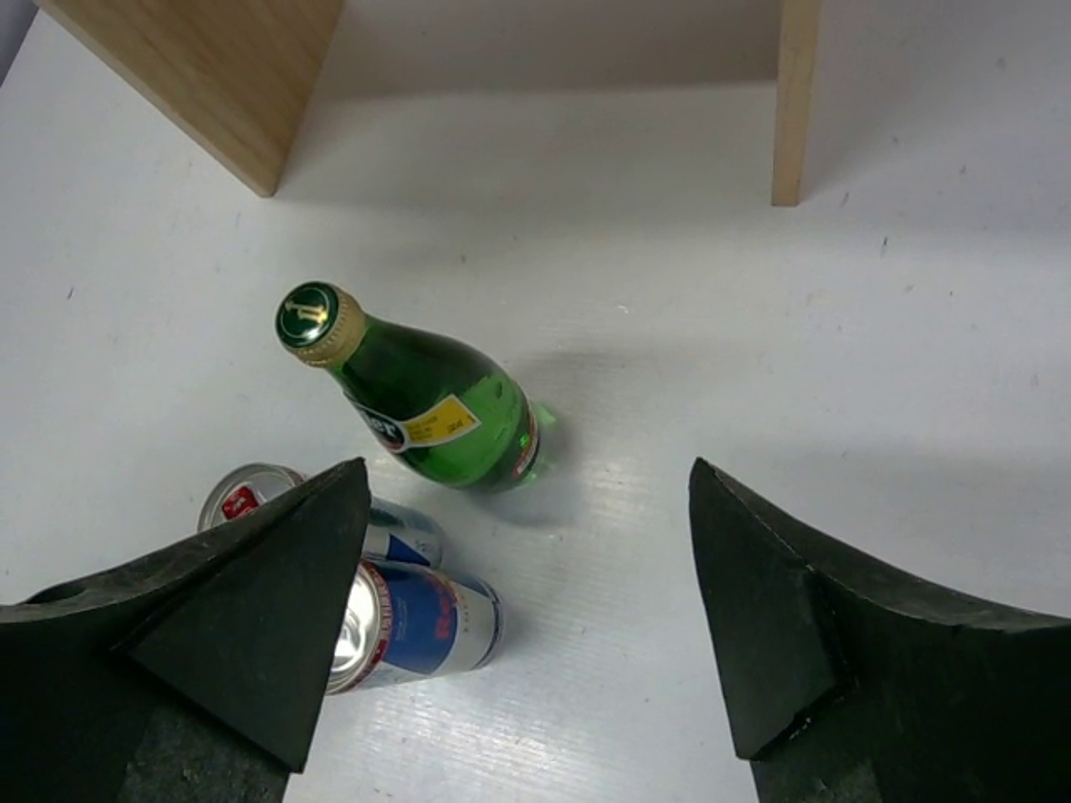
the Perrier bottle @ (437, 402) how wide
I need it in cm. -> Approximately 5.0 cm.
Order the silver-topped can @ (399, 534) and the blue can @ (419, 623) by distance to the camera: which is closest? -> the blue can
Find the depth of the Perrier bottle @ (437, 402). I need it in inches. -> The camera is 10.7 in from the Perrier bottle @ (437, 402).
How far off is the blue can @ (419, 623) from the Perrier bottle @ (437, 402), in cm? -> The distance is about 9.0 cm.
